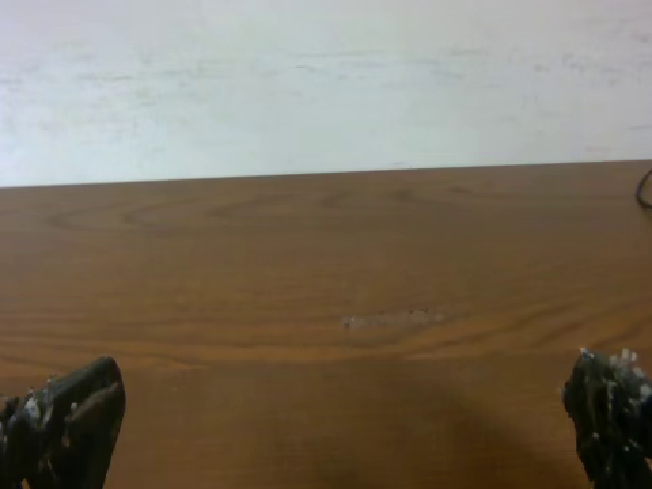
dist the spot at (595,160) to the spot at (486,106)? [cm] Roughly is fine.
19 cm
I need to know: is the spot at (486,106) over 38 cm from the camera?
yes
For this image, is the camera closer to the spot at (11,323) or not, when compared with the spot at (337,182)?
yes
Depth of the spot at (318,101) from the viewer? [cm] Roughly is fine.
57 cm
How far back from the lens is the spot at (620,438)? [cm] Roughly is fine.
8 cm
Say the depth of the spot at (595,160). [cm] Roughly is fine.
61 cm
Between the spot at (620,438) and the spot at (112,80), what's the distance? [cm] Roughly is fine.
62 cm
